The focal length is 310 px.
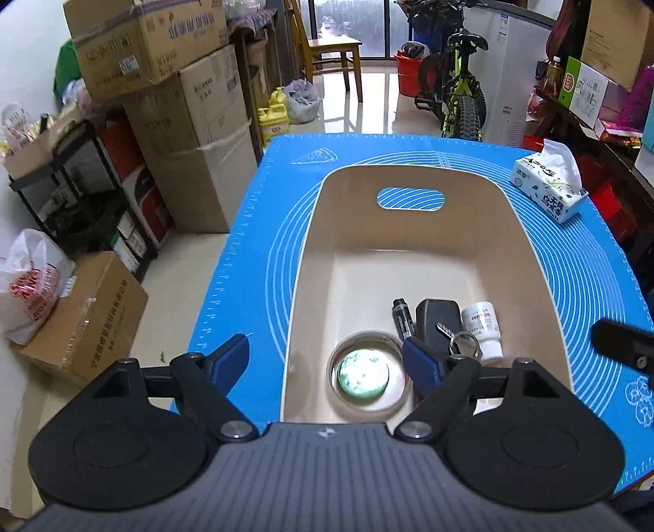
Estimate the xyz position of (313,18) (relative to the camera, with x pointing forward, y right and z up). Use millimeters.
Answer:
(2167, -147, 2351)

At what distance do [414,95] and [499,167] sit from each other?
1744 mm

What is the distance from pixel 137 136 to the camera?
772mm

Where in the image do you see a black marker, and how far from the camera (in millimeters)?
(403,321), 307 millimeters

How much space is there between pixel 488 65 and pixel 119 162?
1.660 m

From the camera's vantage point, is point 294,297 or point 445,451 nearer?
point 445,451

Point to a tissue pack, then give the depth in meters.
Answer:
(546, 190), 0.405 meters

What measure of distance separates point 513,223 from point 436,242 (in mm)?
120

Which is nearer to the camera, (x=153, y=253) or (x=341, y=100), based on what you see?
(x=153, y=253)

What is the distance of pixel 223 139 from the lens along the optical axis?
925 millimetres

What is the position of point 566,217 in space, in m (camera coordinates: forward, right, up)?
(0.393, 0.399, 0.084)

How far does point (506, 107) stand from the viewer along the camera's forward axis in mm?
1170

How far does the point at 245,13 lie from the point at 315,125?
2.809 feet

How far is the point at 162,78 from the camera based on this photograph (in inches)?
22.64

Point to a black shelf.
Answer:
[74, 197]

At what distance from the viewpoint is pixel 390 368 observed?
284 mm

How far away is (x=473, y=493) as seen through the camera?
0.038 metres

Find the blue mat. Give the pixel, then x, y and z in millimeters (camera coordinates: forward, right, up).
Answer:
[262, 229], at (430, -96, 55)

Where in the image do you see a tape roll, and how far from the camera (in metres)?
[368, 340], 0.294 metres

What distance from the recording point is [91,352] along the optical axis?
0.617 metres

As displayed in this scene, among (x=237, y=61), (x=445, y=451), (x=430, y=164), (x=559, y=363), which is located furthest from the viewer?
(x=237, y=61)

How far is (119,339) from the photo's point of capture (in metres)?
0.744

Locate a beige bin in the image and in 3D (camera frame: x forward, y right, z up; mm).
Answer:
(303, 262), at (240, -20, 4)
